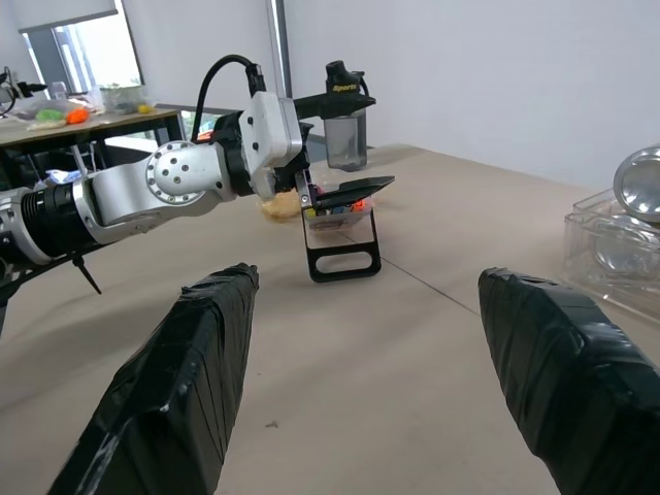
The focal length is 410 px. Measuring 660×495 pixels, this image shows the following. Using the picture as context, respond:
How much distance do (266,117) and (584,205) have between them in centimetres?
28.9

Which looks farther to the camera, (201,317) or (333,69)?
(333,69)

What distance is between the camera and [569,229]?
370 millimetres

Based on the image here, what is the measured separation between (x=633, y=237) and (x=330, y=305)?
0.864 feet

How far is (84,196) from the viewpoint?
315mm

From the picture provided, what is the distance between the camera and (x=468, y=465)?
0.775 feet

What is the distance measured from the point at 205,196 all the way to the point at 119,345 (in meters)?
0.161

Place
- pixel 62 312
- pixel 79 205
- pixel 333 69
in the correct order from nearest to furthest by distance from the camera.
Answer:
pixel 79 205
pixel 62 312
pixel 333 69

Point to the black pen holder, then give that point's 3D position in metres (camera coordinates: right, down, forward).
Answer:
[342,249], at (0.016, 0.000, 0.420)

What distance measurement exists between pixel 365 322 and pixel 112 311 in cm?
25.9

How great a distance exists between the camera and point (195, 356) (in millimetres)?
62

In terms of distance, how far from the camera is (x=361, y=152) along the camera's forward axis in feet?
2.479

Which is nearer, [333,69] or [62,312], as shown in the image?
[62,312]

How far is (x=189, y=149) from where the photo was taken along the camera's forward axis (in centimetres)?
32.9

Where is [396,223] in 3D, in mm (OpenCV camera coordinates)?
(91, -34, 542)

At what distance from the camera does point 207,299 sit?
0.075 metres

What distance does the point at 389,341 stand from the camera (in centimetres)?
33.9

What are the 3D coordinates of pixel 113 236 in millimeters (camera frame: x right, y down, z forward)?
(-179, -11, 338)
